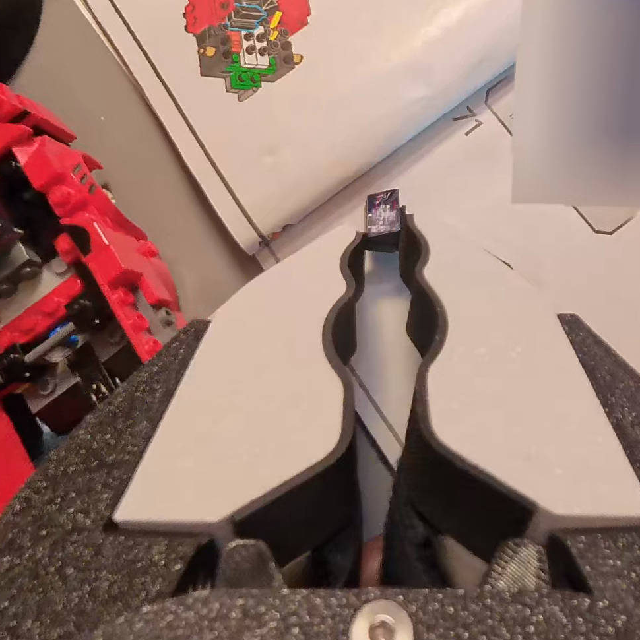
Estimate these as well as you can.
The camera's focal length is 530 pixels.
Operator: Next: depth of the spot at column 240, row 252 minus depth of the small dark brick seen at column 383, row 214. In cm, please. Return JSON.
Robot: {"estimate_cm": 3}
Operator: I'd like to know the distance between the part-built red lego car seen at column 45, row 252 and the small dark brick seen at column 383, row 214. In cm, please. Return JSON.
Robot: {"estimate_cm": 10}
Operator: Depth estimate for the spot at column 592, row 266, please. In cm, please. Return JSON.
Robot: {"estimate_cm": 13}
